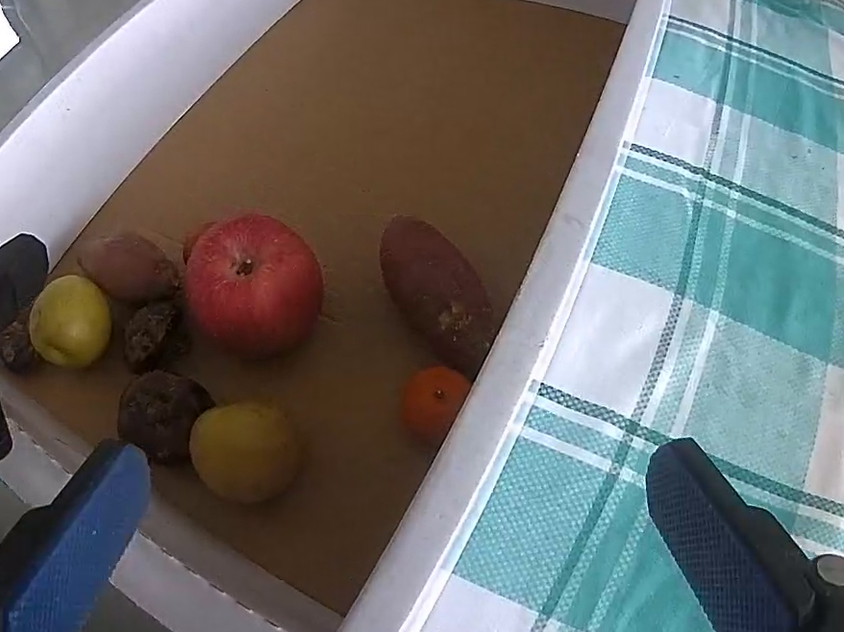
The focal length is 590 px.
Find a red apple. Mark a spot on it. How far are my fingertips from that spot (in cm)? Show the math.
Where the fingertips would meet: at (399, 435), depth ≈ 12.9 cm
Red apple: at (249, 281), depth ≈ 25.7 cm
Ahead = object depth - fingertip depth = 25.7 - 12.9 = 12.8 cm
Right of the fingertips ≈ -6.5 cm
Down from the fingertips ≈ -3.2 cm
Distance = √(ahead² + right² + down²) = √(12.8² + (-6.5)² + (-3.2)²) = 14.7 cm
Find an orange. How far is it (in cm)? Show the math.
Location: (435, 394)
Edge pixels: (413, 435), (446, 367)
Apparent size = √((446 - 413)² + (435 - 367)²) = 76 px
Actual size ≈ 3.3 cm
Distance from the camera = focal length × actual size / apparent size = 590 × 3.3 / 76 = 25.6 cm
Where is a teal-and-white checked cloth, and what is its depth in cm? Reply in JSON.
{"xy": [842, 277], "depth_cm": 28.4}
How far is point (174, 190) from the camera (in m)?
0.37
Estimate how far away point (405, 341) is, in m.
0.29
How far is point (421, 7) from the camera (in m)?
0.45
